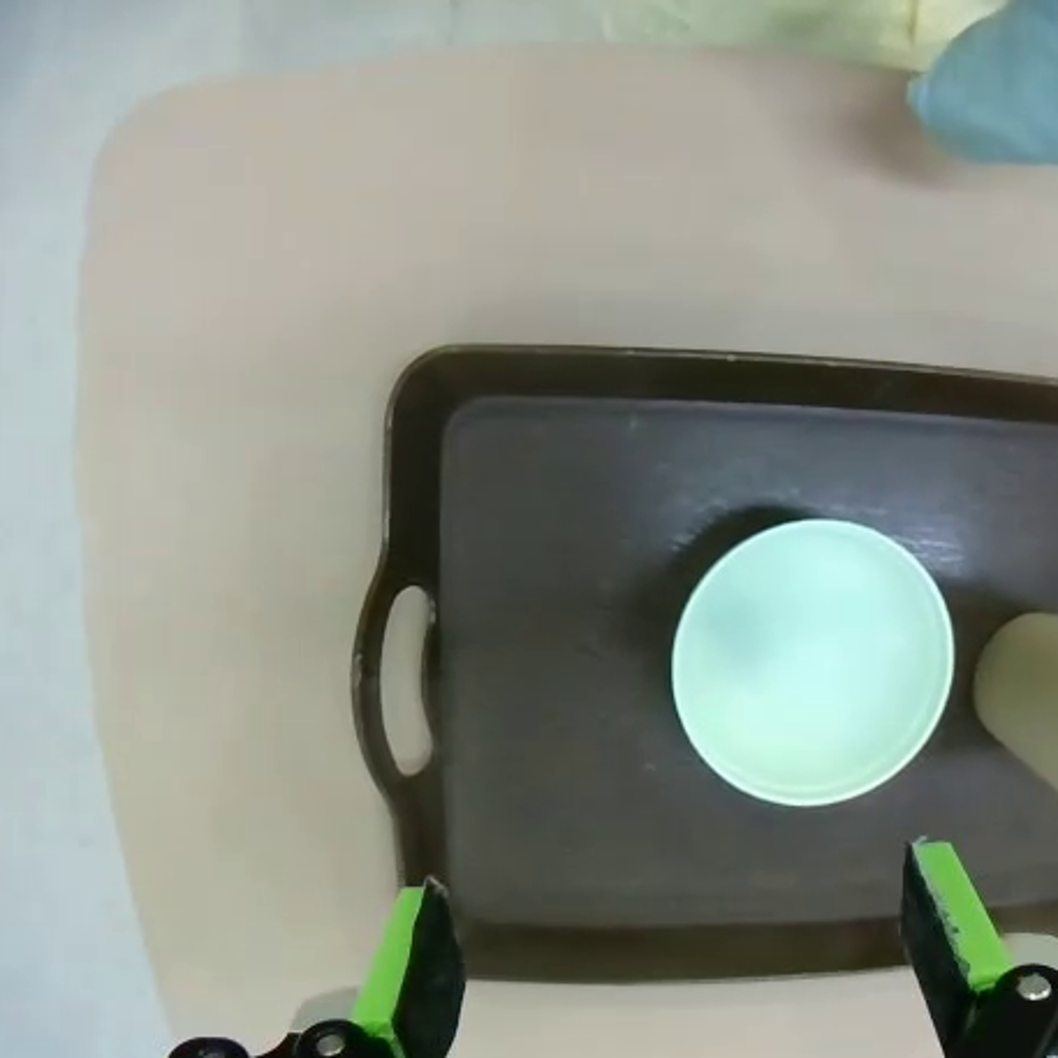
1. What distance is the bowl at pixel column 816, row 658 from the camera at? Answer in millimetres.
362 mm
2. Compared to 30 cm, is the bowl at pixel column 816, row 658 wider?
nope
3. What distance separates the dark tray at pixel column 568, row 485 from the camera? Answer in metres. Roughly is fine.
0.36 m
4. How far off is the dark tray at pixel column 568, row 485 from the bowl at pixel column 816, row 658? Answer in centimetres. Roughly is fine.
13 cm
